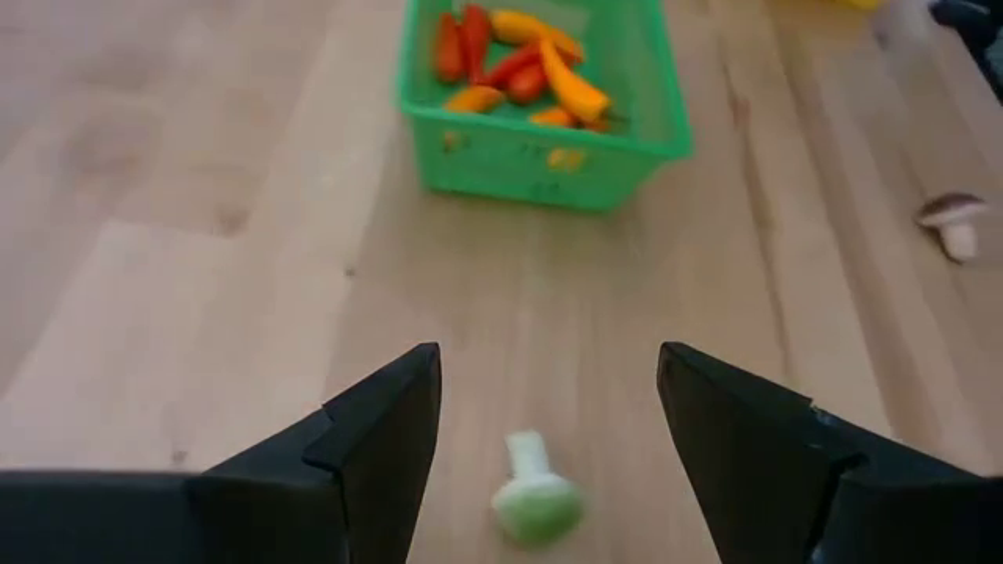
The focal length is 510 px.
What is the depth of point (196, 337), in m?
0.176
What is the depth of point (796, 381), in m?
0.219
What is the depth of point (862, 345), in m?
0.236
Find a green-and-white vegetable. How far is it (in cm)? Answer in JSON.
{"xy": [538, 503], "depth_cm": 15.0}
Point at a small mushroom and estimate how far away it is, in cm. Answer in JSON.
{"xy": [948, 212], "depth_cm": 26.9}
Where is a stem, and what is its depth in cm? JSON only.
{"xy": [527, 451], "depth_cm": 17.1}
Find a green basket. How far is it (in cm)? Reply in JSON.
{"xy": [489, 155], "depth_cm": 19.6}
